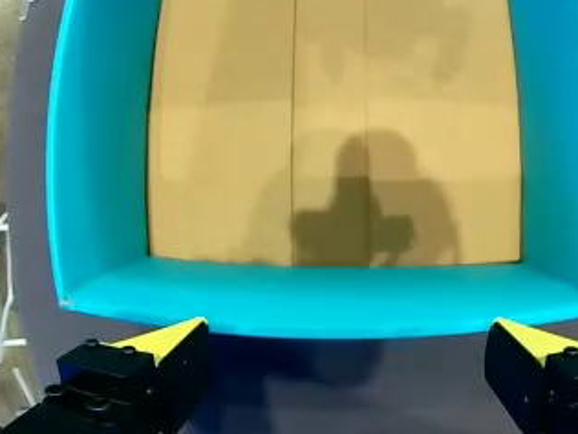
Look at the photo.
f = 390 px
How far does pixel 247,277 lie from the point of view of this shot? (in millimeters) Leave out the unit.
312
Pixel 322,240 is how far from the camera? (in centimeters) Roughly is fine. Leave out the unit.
34
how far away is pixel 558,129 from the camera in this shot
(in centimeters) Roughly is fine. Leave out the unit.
23
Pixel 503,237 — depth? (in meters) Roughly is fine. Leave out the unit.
0.32
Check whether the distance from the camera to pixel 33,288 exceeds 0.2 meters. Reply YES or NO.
YES
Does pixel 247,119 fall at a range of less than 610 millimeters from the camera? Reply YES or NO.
YES
